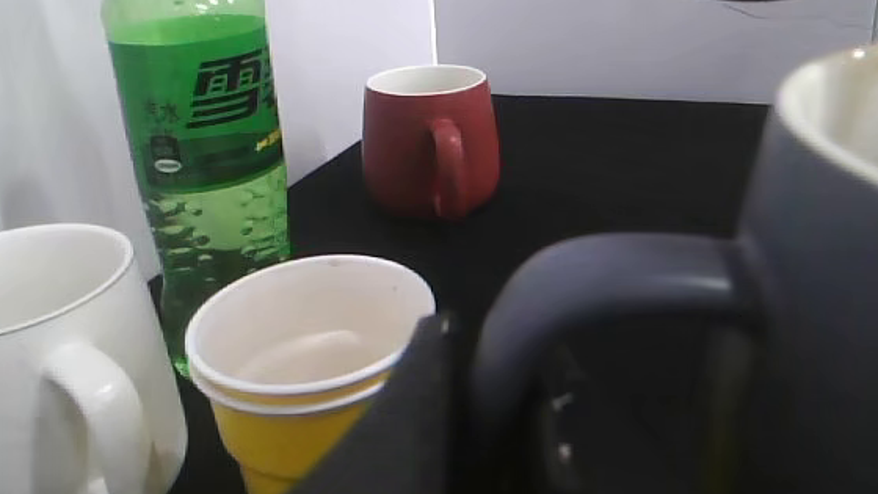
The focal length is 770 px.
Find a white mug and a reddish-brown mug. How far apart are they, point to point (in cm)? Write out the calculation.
White mug: at (50, 381), depth ≈ 24.1 cm
Reddish-brown mug: at (427, 143), depth ≈ 46.1 cm
Offset across the image ≈ 13.2 cm
Depth offset = 46.1 − 24.1 = 22.0 cm
Total distance = √(offset across the image² + depth offset²) = √(13.2² + 22.0²) = 25.7 cm
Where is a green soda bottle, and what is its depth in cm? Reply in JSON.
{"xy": [201, 82], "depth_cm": 29.4}
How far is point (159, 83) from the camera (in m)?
0.291
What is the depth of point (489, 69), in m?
0.756
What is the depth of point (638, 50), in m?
0.699
